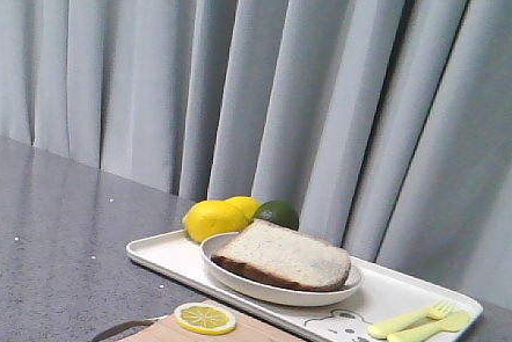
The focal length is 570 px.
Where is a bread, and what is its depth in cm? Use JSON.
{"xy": [270, 254], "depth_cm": 64.4}
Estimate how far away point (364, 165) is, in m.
0.84
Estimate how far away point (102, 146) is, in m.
1.19
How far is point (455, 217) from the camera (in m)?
0.79
